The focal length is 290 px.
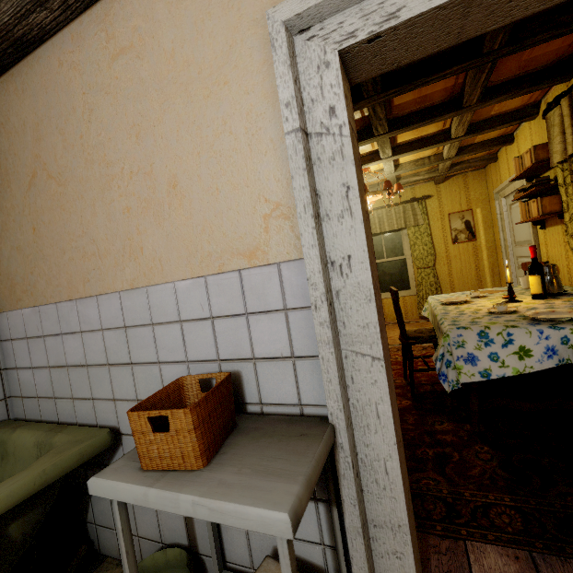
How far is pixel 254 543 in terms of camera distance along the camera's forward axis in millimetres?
1283

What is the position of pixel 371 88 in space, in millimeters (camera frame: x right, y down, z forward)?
(694, -1611, 2386)

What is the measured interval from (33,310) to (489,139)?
5590 mm

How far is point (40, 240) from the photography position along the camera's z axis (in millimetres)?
1675

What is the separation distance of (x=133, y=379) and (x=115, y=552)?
3.44 feet

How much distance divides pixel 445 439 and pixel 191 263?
226 cm

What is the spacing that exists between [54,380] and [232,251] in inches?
57.0

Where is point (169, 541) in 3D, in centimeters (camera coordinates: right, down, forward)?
(-58, 127, 148)

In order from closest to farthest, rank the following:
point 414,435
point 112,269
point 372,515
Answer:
point 372,515 < point 112,269 < point 414,435

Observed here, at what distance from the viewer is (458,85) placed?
2.73 m

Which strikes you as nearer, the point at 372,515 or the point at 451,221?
the point at 372,515

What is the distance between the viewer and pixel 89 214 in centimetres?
150

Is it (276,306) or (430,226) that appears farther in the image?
(430,226)

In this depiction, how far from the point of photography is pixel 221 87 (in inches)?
45.2

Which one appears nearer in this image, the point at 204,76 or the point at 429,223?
the point at 204,76

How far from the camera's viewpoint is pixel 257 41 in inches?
42.3

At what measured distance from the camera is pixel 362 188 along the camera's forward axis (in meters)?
1.10

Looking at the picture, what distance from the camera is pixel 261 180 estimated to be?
112cm

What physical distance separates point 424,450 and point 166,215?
2.31 meters

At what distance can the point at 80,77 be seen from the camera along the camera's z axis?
144cm

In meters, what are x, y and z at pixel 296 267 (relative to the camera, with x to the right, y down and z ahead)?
(0.04, -0.07, 1.10)

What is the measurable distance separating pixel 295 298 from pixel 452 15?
3.34 feet

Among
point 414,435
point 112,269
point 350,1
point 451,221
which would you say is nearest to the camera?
point 350,1
